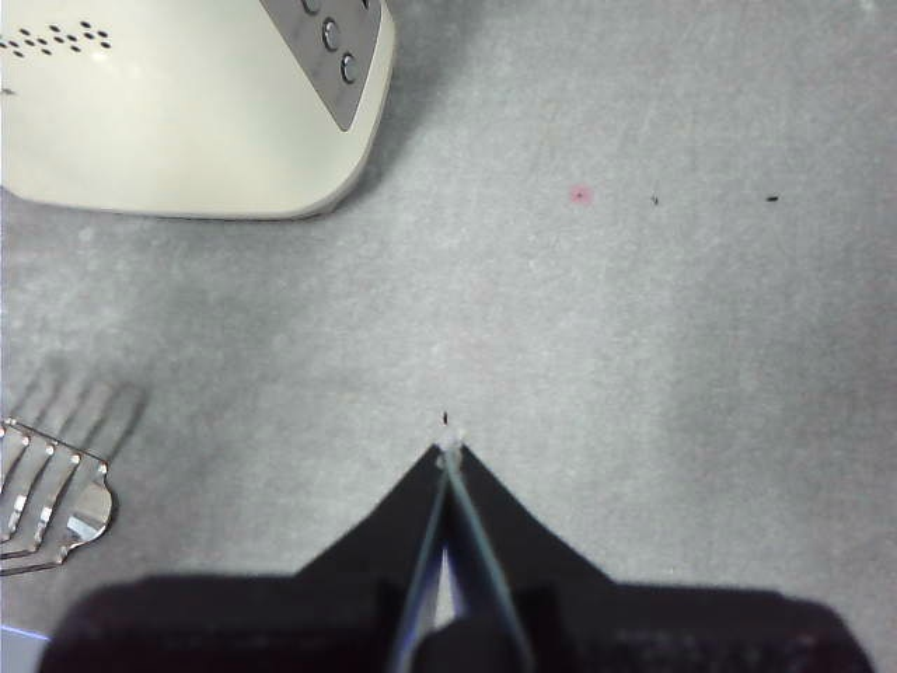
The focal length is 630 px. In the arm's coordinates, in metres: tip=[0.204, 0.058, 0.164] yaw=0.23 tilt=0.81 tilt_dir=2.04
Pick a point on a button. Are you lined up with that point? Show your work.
Button: at (331, 31)
Going straight down, the gripper lands at: (540, 534)
Gap right in the image ≈ -0.074 m
Gap up in the image ≈ 0.206 m
Image right, in the arm's axes = (cos(yaw), sin(yaw)) = (cos(0.23), sin(0.23)) = (0.974, 0.228)
Image up, in the arm's axes = (-sin(yaw), cos(yaw)) = (-0.228, 0.974)
Move = gap right * image right + gap up * image up = -0.074 * (0.974, 0.228) + 0.206 * (-0.228, 0.974) = (-0.119, 0.184) m
Target = tip + move = (0.204, 0.058) + (-0.119, 0.184) = (0.085, 0.242) m
Length of the move = sqrt((-0.119)^2 + 0.184^2) = 0.219 m
Lined up (within 0.02 m)? 0.219 >= 0.02, so no
